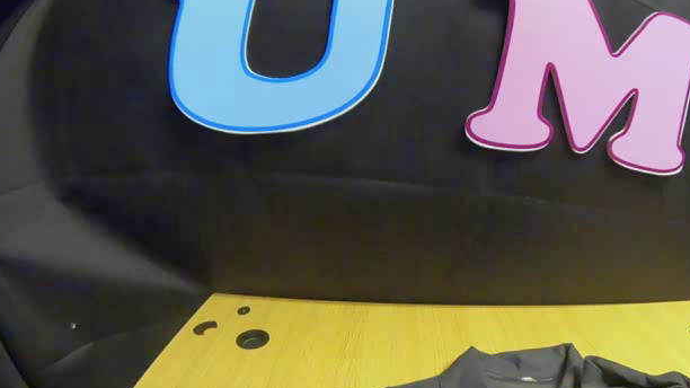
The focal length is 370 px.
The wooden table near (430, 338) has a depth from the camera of 48.3 centimetres.
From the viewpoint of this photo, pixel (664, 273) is 44.6 centimetres away.
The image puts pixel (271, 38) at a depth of 34.9 centimetres.
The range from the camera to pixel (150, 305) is 53.6 centimetres.
